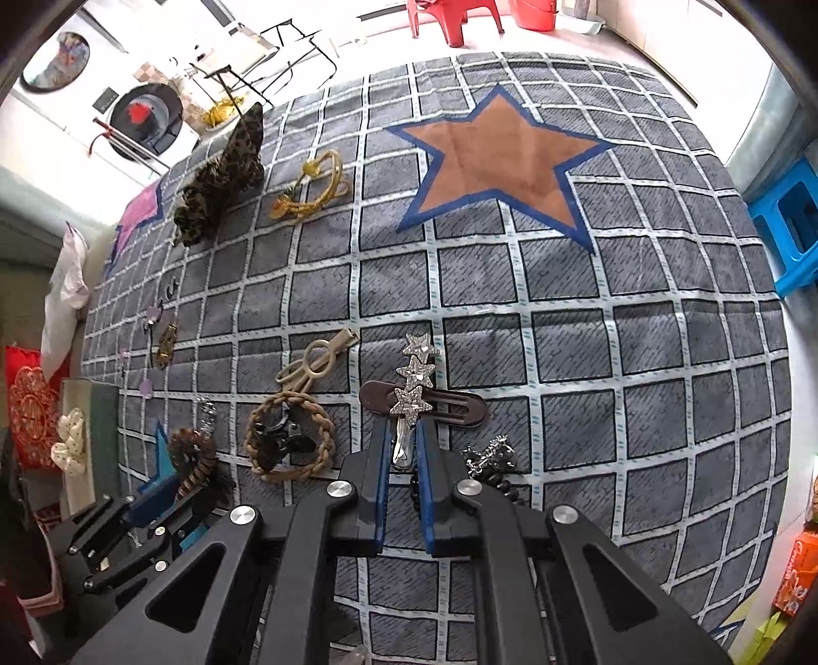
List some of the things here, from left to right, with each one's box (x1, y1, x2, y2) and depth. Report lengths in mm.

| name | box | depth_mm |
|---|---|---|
| brown braided hair tie | [168, 429, 217, 501] | 162 |
| black claw clip | [254, 404, 316, 471] | 146 |
| yellow hair tie | [269, 150, 351, 223] | 189 |
| beige hair clip | [276, 328, 359, 393] | 165 |
| brown hair clip | [359, 381, 488, 427] | 150 |

